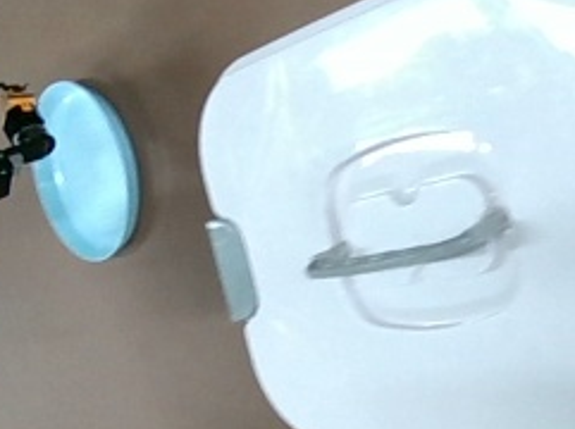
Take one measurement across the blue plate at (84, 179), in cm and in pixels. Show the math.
Actual size: about 18.2 cm
Opposite edges: (61, 81), (108, 256)
Size in pixels = sqrt((108 - 61)^2 + (256 - 81)^2) = 181 px
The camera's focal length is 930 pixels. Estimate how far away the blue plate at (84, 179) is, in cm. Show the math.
Depth = focal length * actual size / size in pixels = 930 * 18.2 / 181 = 93.5 cm
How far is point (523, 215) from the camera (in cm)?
42.6
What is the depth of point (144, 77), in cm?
86.3
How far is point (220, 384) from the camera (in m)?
0.903
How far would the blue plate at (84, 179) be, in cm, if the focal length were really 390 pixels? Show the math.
Depth = focal length * actual size / size in pixels = 390 * 18.2 / 181 = 39.2 cm
